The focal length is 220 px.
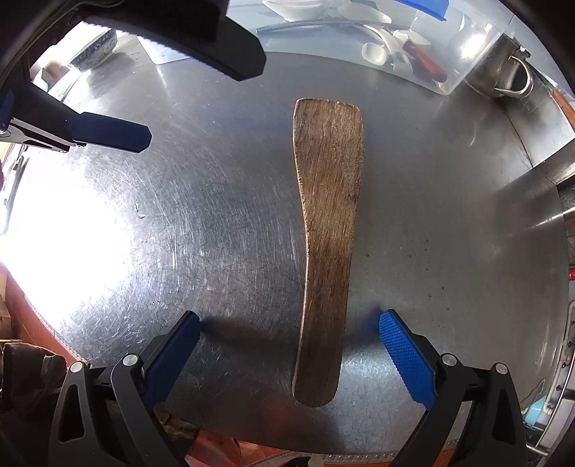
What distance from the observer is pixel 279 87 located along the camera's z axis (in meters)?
0.17

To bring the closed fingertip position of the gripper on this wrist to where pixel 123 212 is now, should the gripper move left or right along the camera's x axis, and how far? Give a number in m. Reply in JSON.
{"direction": "left", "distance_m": 0.135}

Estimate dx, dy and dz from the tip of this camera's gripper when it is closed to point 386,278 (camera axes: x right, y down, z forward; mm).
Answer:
(63, -18, 6)

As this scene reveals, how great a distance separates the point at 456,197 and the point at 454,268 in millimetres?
62

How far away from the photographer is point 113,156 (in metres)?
0.15

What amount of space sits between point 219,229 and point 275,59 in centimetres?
20.3

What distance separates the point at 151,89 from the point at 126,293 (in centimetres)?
23.2

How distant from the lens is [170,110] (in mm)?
162

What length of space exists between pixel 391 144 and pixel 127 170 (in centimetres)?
22.9

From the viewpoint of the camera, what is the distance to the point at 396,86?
0.17 meters

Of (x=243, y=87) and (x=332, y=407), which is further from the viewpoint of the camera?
(x=243, y=87)

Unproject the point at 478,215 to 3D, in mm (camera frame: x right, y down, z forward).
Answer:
(172, -31, 145)

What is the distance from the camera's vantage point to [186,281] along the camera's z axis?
5.15 inches

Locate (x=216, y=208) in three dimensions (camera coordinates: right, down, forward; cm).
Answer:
(-4.9, -2.7, 14.0)

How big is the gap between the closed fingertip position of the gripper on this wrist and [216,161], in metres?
0.12

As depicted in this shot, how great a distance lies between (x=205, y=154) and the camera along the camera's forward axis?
0.15 meters

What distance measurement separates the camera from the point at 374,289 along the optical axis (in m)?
0.13

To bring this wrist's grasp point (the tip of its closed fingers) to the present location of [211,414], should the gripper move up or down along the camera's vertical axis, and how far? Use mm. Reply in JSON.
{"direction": "down", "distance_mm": 76}

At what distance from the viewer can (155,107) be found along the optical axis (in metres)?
0.16

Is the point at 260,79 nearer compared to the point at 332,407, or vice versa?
the point at 332,407

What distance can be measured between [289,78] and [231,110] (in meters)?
0.07

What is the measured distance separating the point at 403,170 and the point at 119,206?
23.2 cm

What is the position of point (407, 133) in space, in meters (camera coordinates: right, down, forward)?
(0.106, -0.104, 0.158)

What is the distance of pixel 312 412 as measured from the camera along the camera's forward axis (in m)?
0.12
